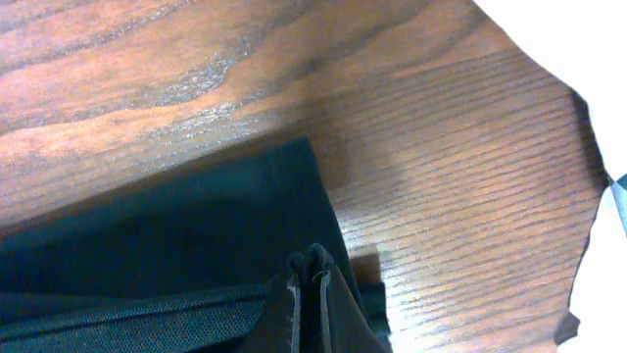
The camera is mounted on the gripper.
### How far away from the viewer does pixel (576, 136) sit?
~5.9 inches

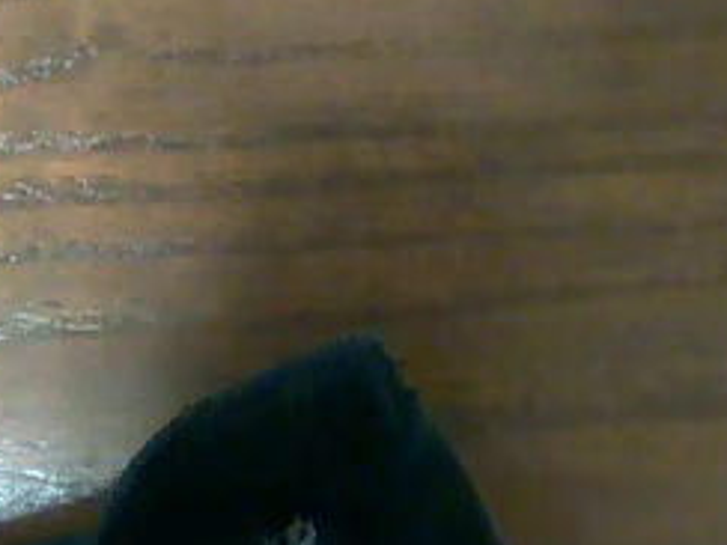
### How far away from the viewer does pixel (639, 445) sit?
~4.1 inches

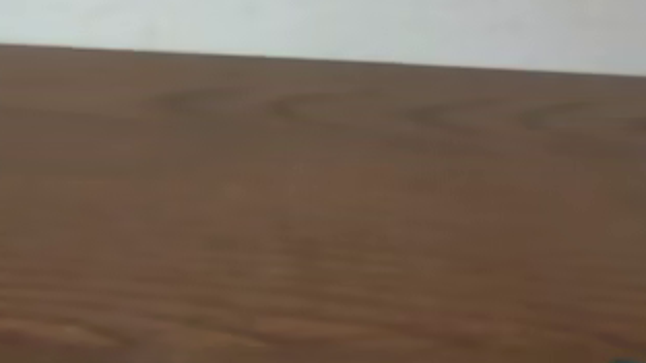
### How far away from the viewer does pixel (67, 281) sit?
~13.5 inches

